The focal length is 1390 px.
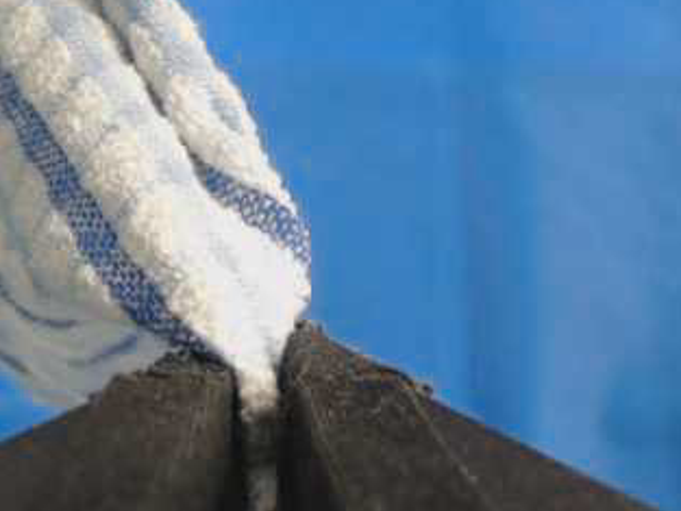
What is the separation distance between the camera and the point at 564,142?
665mm

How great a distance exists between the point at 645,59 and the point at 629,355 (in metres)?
0.162

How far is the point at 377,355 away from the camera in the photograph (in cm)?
60.3

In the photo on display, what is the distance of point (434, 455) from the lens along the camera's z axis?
0.365 feet

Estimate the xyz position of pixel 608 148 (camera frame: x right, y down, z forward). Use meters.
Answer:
(0.126, -0.050, 0.665)

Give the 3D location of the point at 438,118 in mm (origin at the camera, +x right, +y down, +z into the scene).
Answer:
(46, -65, 666)

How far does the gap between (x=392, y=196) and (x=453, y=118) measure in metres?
0.054

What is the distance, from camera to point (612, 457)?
591 millimetres

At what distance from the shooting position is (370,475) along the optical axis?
10.7cm

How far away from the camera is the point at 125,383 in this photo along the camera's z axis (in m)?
0.137

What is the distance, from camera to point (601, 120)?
2.208 feet

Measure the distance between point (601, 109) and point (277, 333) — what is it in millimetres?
553

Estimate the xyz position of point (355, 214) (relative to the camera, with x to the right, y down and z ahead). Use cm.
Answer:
(0.7, -1.9, 63.7)

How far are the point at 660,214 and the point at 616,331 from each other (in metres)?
0.066

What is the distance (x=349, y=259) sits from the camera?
0.625 metres

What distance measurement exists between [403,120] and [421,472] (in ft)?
1.845

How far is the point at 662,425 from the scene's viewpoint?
60.0cm
